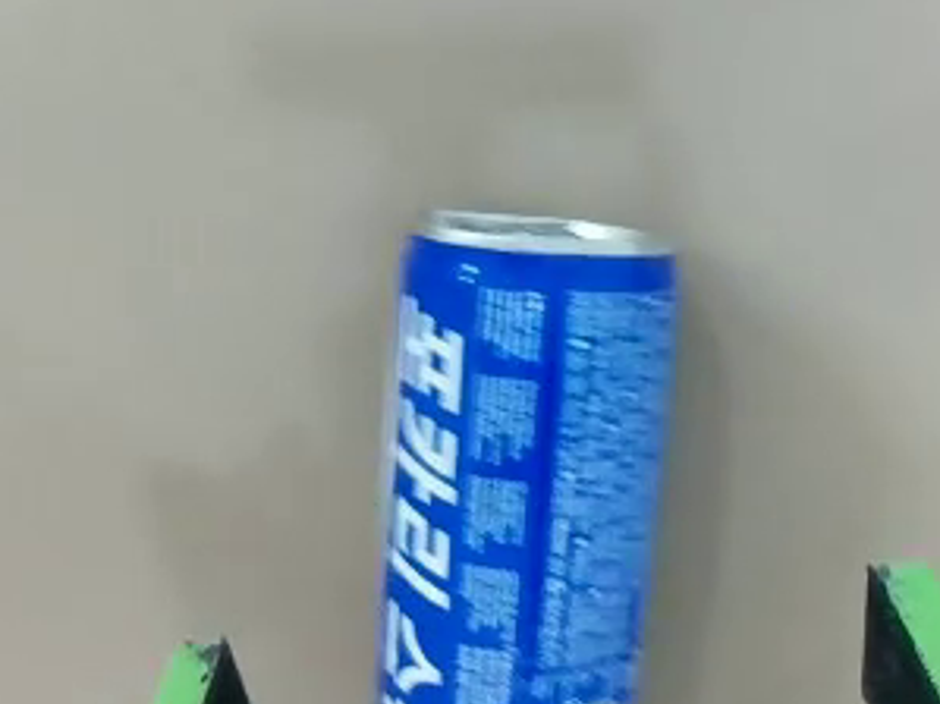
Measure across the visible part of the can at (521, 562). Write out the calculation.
True size ≈ 4.8 cm
Opposite edges: (384, 552), (647, 572)
Size in the image = √((647 - 384)² + (572 - 552)²) = 264 px
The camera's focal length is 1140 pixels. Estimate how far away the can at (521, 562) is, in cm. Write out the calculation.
Depth = focal length × true size / size in the image = 1140 × 4.8 / 264 = 20.7 cm
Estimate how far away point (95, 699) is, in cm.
26.1
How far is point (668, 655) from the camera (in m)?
0.248
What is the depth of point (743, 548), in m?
0.243
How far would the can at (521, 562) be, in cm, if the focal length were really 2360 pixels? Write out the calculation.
Depth = focal length × true size / size in the image = 2360 × 4.8 / 264 = 42.9 cm
